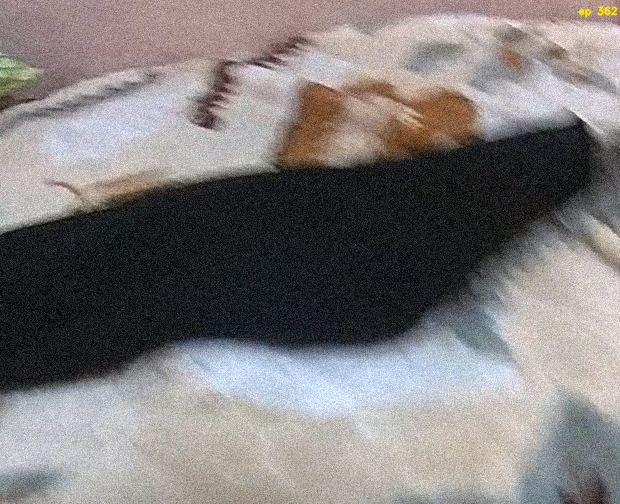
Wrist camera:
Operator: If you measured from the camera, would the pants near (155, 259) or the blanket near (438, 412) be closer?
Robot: blanket
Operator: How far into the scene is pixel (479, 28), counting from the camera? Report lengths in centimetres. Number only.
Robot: 44.6
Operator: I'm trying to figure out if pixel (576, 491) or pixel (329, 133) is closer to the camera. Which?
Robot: pixel (576, 491)
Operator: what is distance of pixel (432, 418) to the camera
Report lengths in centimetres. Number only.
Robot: 18.3
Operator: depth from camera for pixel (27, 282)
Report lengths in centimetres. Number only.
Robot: 23.1
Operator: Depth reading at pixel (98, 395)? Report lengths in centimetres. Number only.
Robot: 20.6
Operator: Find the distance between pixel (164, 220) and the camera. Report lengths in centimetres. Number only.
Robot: 24.6
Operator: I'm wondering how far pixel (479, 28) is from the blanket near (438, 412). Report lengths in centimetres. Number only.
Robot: 36.9
